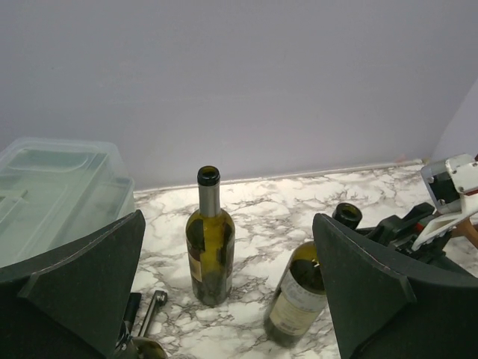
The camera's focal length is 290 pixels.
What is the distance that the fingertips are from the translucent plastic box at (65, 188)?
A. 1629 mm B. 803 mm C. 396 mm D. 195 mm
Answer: C
